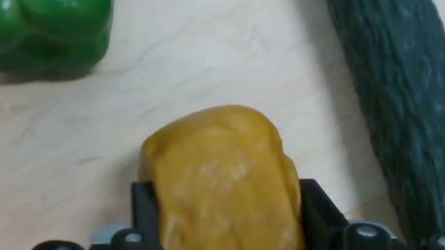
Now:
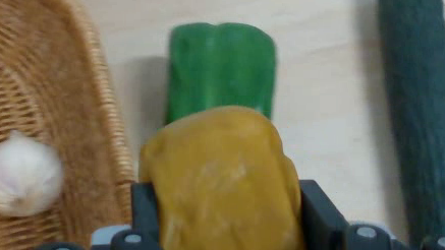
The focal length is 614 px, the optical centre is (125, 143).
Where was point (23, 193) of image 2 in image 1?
out of view
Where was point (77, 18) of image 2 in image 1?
out of view
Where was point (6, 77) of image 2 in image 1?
out of view
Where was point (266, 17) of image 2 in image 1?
out of view
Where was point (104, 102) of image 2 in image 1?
out of view
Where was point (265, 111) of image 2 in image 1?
out of view
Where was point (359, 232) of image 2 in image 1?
on the gripper
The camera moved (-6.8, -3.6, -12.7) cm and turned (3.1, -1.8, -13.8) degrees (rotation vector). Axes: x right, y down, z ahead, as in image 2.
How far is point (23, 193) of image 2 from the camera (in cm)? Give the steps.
Same point in image 1: out of view, so can't triangulate
Depth by eye ≈ 33.9 cm
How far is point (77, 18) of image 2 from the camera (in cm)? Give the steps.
Same point in image 1: out of view, so can't triangulate
Depth by eye ≈ 34.0 cm
